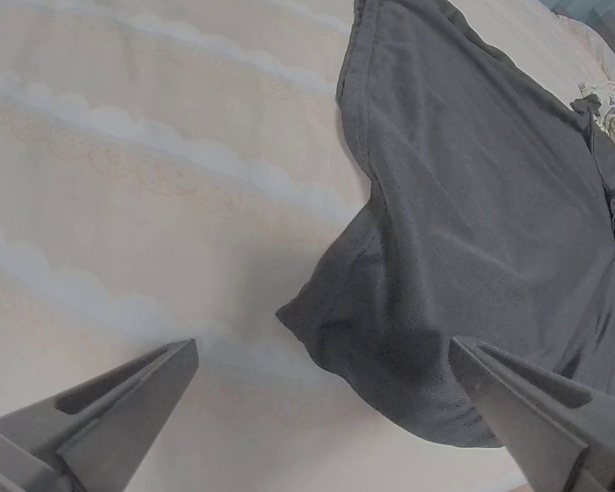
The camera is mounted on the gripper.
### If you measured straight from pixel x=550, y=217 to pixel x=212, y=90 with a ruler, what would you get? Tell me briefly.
The vector from pixel x=550, y=217 to pixel x=212, y=90 has a length of 28.0 cm.

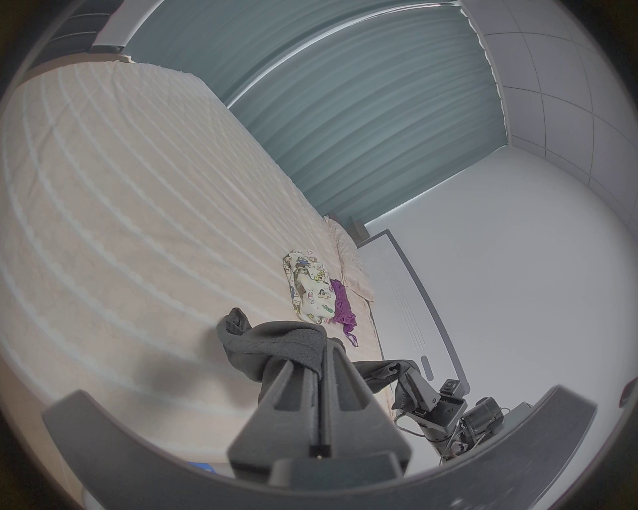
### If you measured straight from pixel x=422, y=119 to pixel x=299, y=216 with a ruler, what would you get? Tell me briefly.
The vector from pixel x=422, y=119 to pixel x=299, y=216 has a length of 151.4 cm.

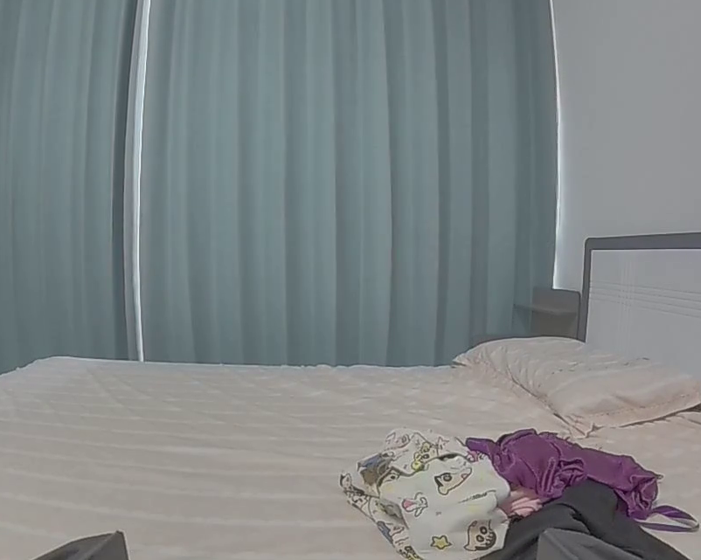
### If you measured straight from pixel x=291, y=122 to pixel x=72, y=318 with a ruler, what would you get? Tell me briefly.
The vector from pixel x=291, y=122 to pixel x=72, y=318 has a length of 126.9 cm.

